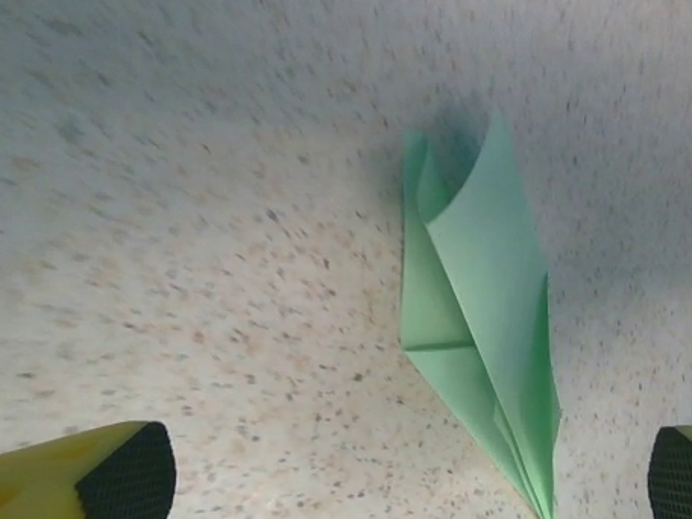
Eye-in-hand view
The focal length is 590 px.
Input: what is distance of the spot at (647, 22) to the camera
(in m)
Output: roughly 0.373 m
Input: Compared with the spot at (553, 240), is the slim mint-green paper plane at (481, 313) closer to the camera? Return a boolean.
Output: true
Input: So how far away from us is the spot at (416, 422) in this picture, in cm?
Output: roughly 25.9 cm
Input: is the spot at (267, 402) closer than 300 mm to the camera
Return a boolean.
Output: true
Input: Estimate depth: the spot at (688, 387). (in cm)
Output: roughly 37.7 cm
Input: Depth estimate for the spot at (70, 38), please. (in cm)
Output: roughly 19.4 cm
